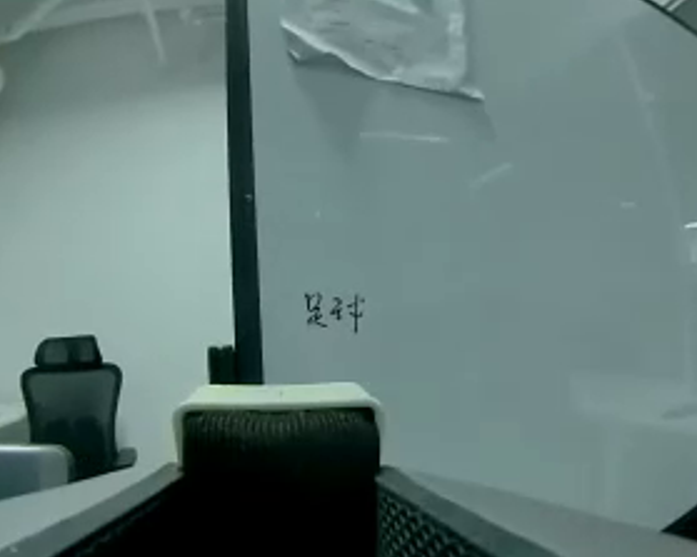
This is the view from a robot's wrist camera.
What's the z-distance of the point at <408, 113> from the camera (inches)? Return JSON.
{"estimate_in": 13.5}
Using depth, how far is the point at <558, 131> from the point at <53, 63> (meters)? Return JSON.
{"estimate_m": 3.086}
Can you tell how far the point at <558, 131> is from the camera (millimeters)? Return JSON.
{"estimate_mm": 404}
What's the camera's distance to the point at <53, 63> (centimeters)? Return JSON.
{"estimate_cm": 198.7}
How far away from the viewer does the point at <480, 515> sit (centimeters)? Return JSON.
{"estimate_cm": 6.7}
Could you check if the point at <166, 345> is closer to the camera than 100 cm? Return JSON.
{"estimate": false}
